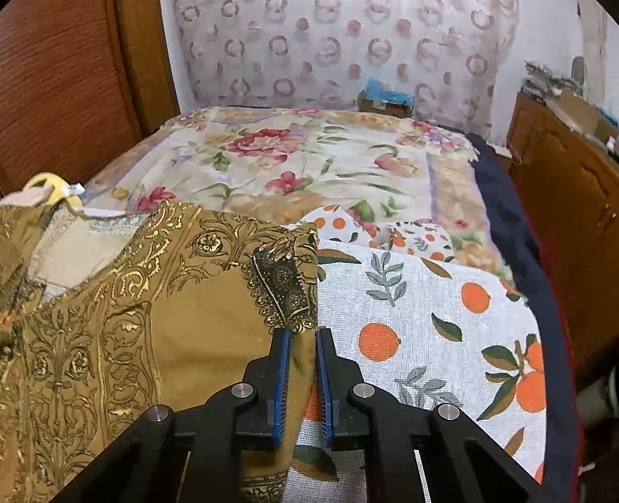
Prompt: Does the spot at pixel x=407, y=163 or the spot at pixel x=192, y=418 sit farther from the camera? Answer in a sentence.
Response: The spot at pixel x=407, y=163 is more distant.

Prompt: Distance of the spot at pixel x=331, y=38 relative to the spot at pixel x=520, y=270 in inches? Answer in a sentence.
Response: I'd say 64.2 inches.

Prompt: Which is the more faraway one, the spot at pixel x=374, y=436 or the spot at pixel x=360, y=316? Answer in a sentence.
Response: The spot at pixel x=360, y=316 is further away.

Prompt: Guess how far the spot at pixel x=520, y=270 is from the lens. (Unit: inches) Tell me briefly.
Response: 18.4 inches from the camera.

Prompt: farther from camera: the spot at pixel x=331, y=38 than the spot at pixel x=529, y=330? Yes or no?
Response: Yes.

